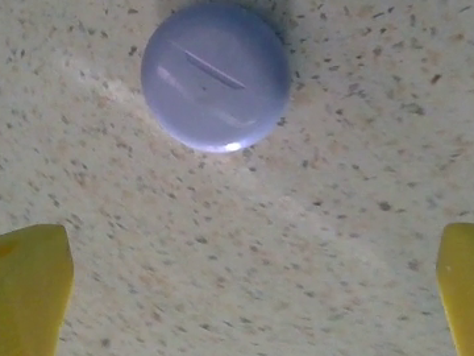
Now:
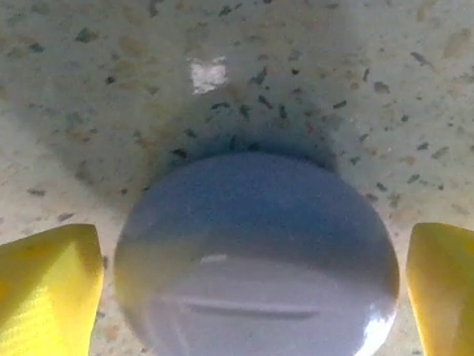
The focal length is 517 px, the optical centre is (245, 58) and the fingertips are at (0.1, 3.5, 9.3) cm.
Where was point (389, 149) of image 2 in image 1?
[310, 53]
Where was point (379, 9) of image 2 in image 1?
out of view
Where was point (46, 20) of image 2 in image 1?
out of view
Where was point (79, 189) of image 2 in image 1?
out of view
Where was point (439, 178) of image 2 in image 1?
[327, 83]
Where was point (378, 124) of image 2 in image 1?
[312, 36]
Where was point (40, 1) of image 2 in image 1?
out of view
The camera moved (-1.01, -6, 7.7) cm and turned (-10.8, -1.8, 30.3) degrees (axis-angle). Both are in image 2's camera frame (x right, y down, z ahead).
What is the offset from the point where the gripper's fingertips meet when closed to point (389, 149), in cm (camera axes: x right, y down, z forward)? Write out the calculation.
Match in image 1: (310, 53)
Lens distortion: small
Without the rotation = (310, 53) rotated by (10.8, 1.8, -30.3) degrees = (290, -79)
Shift in y = -79 - 149 = -228 px
Pixels from centre = -79 - 58 = -137 px
Depth = (focal length * move down - pixels from centre * move ahead) / shift = (517 * (-6) - (-137) * 7.7) / (-228) = (-3102 - (-1054.9)) / (-228) = -2047.1 / (-228) = 9.0 cm
Right of the camera = (x - centre x) * depth / focal length = (389 - 245) * 9.0 / 517 = 2.5 cm
Down from the camera = (y - centre y) * depth / focal length = (149 - 58) * 9.0 / 517 = 1.6 cm
Offset = (right, down, depth) - fingertips = (2.5, 1.6, 9.0) - (0.1, 3.5, 9.3) = (2.4, -1.9, -0.3) cm
Between the fingers? maybe
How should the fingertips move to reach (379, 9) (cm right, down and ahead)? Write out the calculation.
Match in image 1: out of view, so can't triangulate
Estimated depth ≈ 7.7 cm
Right of the camera = (x - centre x) * depth / focal length = (379 - 245) * 7.7 / 517 = 2.0 cm
Down from the camera = (y - centre y) * depth / focal length = (9 - 58) * 7.7 / 517 = -0.7 cm
Offset = (right, down, depth) - fingertips = (2.0, -0.7, 7.7) - (0.1, 3.5, 9.3) = (1.9, -4.2, -1.6) cm
Between the fingers? no
